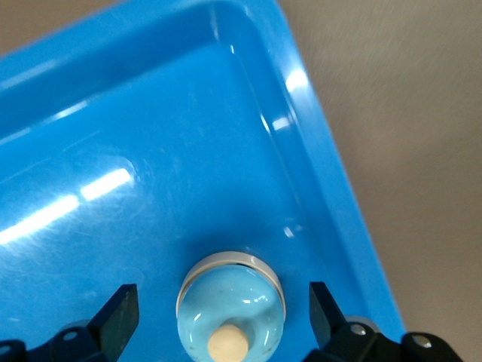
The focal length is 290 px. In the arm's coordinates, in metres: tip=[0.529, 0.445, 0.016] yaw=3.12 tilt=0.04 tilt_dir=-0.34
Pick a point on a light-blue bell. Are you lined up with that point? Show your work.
Light-blue bell: pixel (230, 312)
Spot straight below the gripper: (223, 288)
Error right in the image ≈ 0.005 m
Error up in the image ≈ -0.003 m
Image right, in the arm's axes = (cos(yaw), sin(yaw)) = (cos(3.12), sin(3.12)) = (-1.000, 0.022)
Image up, in the arm's axes = (-sin(yaw), cos(yaw)) = (-0.022, -1.000)
Move = error right × image right + error up × image up = 0.005 × (-1.000, 0.022) + (-0.003) × (-0.022, -1.000) = (-0.005, 0.003) m
New position = tip + move = (0.529, 0.445) + (-0.005, 0.003) = (0.524, 0.448) m
Distance to move = √((-0.005)² + 0.003²) = 0.006 m
Lined up (within 0.02 m)? 0.006 < 0.02, so yes
